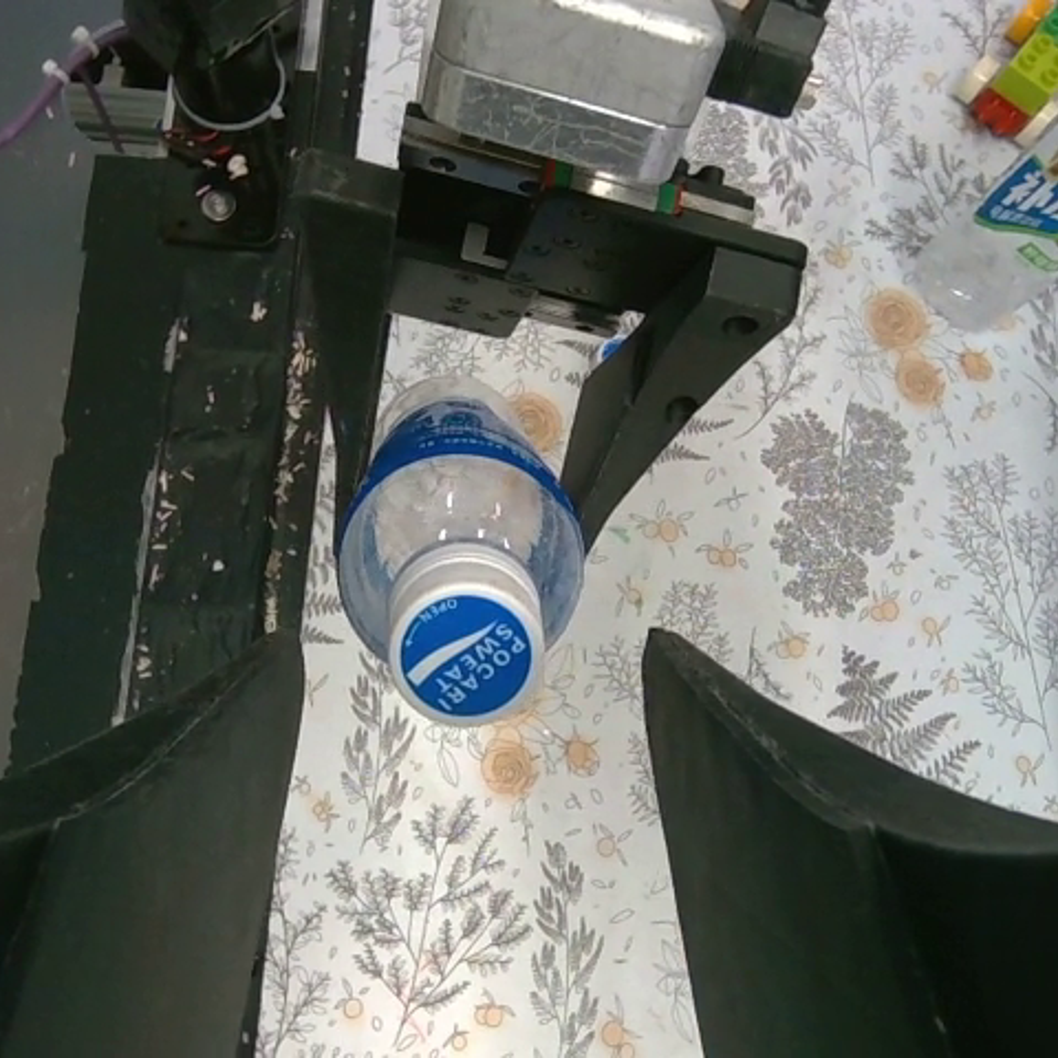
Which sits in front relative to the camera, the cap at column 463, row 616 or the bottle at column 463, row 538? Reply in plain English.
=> The cap at column 463, row 616 and the bottle at column 463, row 538 differ in depth, and the closer of them is the cap.
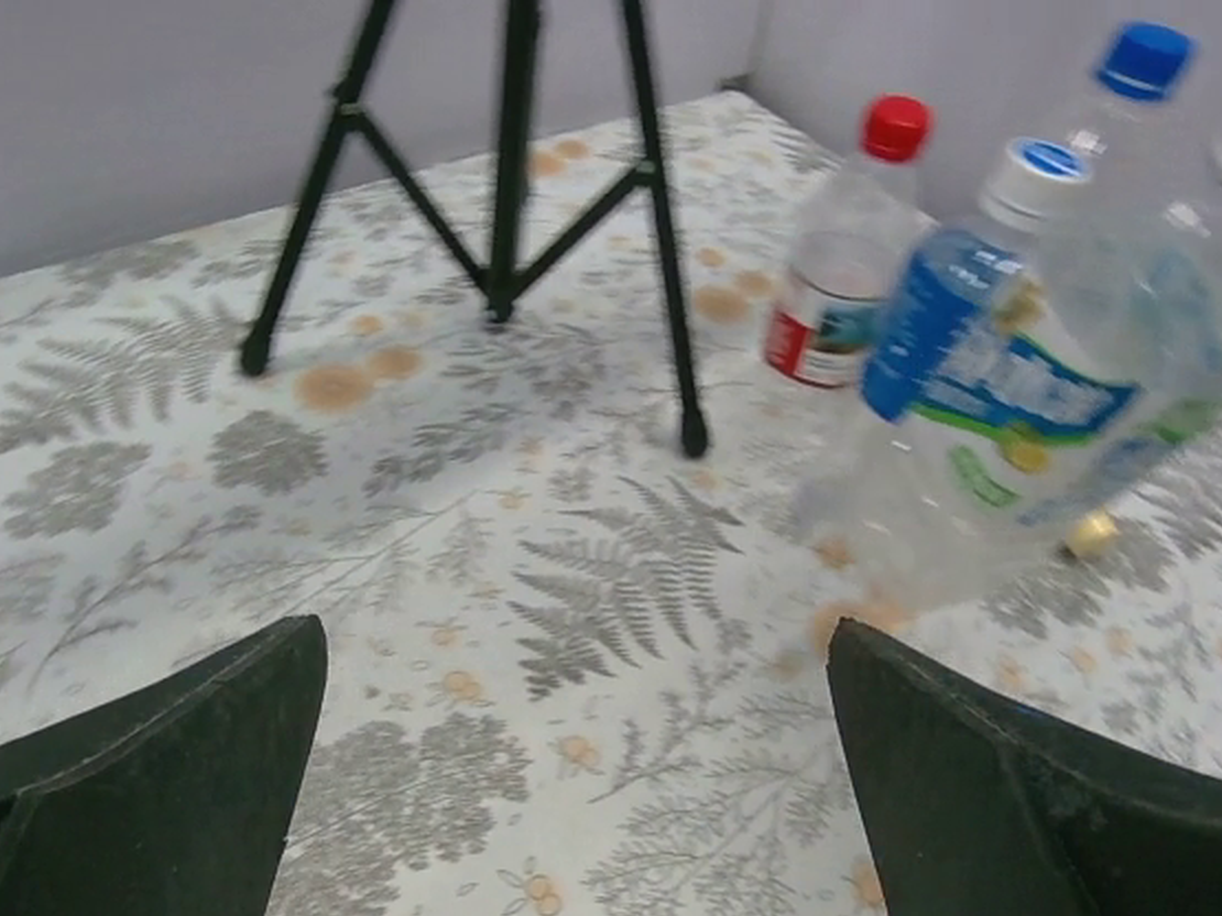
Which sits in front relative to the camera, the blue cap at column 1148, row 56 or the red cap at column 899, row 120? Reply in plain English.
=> The blue cap at column 1148, row 56 and the red cap at column 899, row 120 differ in depth, and the closer of them is the blue cap.
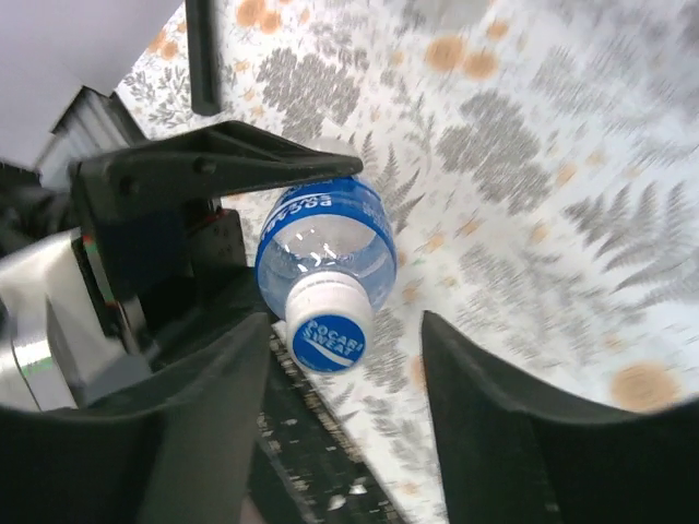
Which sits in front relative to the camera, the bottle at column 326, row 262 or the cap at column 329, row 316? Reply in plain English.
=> The bottle at column 326, row 262 and the cap at column 329, row 316 differ in depth, and the closer of them is the cap.
